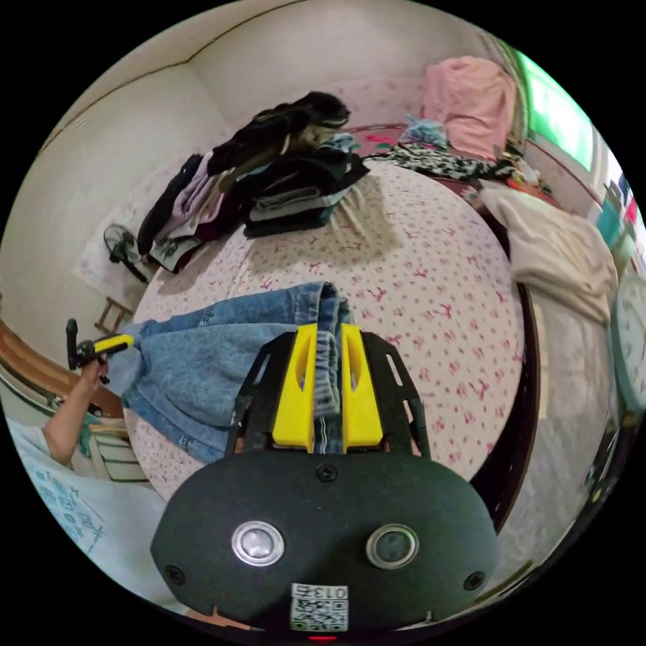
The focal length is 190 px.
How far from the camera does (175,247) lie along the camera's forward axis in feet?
2.002

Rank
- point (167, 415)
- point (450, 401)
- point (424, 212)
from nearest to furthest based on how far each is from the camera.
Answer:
point (450, 401), point (167, 415), point (424, 212)

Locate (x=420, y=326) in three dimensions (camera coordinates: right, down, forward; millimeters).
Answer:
(169, -5, 312)

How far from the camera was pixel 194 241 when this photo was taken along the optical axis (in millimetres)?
651

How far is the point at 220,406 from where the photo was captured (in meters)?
0.282

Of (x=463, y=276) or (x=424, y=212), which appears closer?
(x=463, y=276)

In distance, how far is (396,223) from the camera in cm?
43.7

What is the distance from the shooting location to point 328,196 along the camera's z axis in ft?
1.424

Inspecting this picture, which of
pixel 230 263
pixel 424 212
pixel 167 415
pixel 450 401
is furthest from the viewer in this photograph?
pixel 230 263

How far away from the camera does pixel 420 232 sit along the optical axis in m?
0.403

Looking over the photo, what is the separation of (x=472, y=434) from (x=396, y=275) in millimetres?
327

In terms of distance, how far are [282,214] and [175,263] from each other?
20.14 inches

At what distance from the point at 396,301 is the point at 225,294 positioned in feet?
1.481

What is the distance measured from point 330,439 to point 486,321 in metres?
0.342

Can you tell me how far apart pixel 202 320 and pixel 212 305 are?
4.6 centimetres

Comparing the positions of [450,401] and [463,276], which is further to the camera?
[463,276]

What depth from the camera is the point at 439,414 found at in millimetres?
244

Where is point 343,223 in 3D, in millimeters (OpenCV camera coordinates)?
(52, -299, 487)

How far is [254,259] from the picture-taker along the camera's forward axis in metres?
0.527

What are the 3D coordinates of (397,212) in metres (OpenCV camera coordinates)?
(0.206, -0.333, 0.456)

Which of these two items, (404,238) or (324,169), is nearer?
(324,169)

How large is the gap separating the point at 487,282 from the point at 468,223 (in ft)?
0.686

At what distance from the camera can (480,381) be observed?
0.242m
